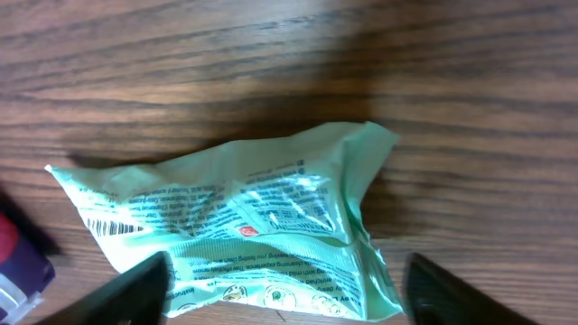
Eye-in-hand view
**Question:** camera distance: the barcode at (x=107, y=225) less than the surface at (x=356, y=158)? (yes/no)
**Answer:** no

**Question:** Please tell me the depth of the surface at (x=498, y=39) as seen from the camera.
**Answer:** 7.9 cm

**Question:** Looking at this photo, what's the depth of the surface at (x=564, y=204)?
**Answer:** 10.4 cm

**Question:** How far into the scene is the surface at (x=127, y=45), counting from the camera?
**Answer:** 9.6 cm

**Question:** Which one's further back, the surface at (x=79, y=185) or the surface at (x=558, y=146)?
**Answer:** the surface at (x=79, y=185)

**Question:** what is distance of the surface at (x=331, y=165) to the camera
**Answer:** 8.5 cm

